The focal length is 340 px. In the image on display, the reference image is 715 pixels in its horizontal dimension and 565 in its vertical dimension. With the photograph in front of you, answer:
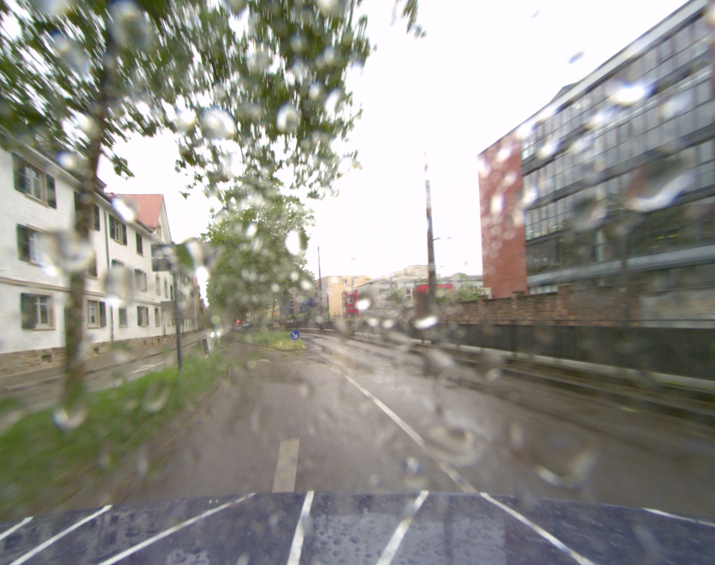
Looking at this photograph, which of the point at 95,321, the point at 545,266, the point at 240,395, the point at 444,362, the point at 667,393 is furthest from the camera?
the point at 545,266

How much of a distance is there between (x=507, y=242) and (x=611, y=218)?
9173 mm

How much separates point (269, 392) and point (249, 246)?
70.7 ft

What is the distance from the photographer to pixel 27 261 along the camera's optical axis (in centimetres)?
1307

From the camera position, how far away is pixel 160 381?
8491 mm

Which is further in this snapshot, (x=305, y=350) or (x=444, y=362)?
(x=305, y=350)

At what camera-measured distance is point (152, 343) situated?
26.6m

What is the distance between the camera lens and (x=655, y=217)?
2589cm

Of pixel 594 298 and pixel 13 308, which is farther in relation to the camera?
pixel 594 298

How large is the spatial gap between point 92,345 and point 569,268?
110 feet

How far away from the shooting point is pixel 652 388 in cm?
616

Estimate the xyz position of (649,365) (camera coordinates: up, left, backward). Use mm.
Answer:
(-1404, -4680, -6124)

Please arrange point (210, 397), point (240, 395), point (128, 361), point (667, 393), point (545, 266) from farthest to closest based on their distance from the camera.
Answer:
point (545, 266), point (128, 361), point (240, 395), point (210, 397), point (667, 393)

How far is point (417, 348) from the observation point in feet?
48.8

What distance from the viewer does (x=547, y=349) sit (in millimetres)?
8282

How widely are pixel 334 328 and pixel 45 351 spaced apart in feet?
78.4

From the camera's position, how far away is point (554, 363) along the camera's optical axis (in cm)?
802

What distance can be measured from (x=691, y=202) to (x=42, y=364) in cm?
3460

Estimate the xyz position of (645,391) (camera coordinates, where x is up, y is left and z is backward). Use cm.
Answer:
(-182, -458, -601)

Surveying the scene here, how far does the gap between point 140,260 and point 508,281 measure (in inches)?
1300

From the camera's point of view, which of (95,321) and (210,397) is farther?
(95,321)

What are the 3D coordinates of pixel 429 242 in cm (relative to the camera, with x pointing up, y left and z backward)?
(153, -274, -1440)

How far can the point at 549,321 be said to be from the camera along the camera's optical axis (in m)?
20.8
